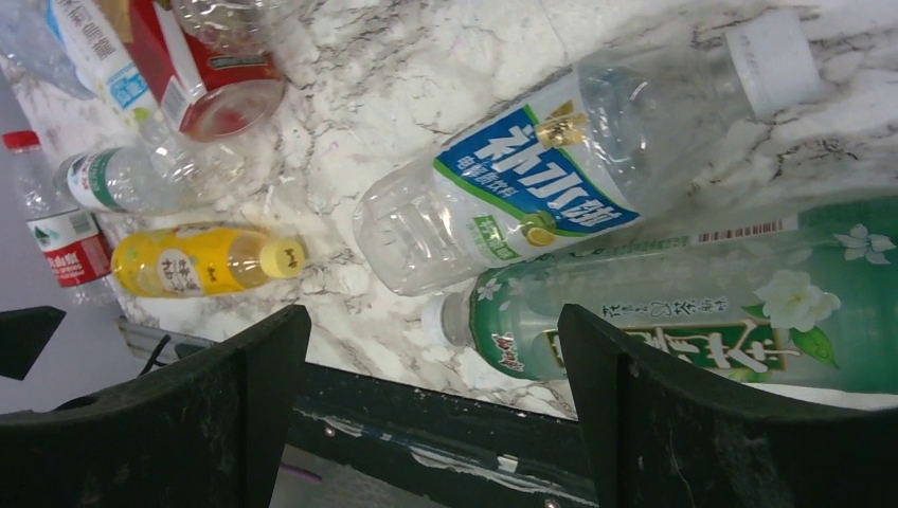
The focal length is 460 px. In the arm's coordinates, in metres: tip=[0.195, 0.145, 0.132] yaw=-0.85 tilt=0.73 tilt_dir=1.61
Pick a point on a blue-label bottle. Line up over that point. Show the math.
Blue-label bottle: at (572, 180)
Where the gripper would land: (510, 254)
Offset right in the image ≈ 0.023 m
Offset up in the image ≈ 0.035 m
Image right, in the arm's axes = (cos(yaw), sin(yaw)) = (cos(-0.85), sin(-0.85)) = (0.660, -0.751)
Image up, in the arm's axes = (-sin(yaw), cos(yaw)) = (0.751, 0.660)
Move = offset right × image right + offset up × image up = 0.023 × (0.660, -0.751) + 0.035 × (0.751, 0.660) = (0.041, 0.006) m
Goal = tip + move = (0.195, 0.145) + (0.041, 0.006) = (0.236, 0.151) m
Length of the move = √(0.041² + 0.006²) = 0.041 m
Lined up before moving (within 0.02 m)? 0.041 ≥ 0.02, so no
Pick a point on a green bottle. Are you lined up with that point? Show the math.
Green bottle: at (719, 307)
Where the gripper would land: (510, 254)
Offset right in the image ≈ 0.077 m
Offset up in the image ≈ -0.002 m
Image right, in the arm's axes = (cos(yaw), sin(yaw)) = (cos(-0.85), sin(-0.85)) = (0.660, -0.751)
Image up, in the arm's axes = (-sin(yaw), cos(yaw)) = (0.751, 0.660)
Move = offset right × image right + offset up × image up = 0.077 × (0.660, -0.751) + (-0.002) × (0.751, 0.660) = (0.049, -0.059) m
Goal = tip + move = (0.195, 0.145) + (0.049, -0.059) = (0.244, 0.086) m
Length of the move = √(0.049² + (-0.059)²) = 0.077 m
Lined up (within 0.02 m)? 0.077 ≥ 0.02, so no
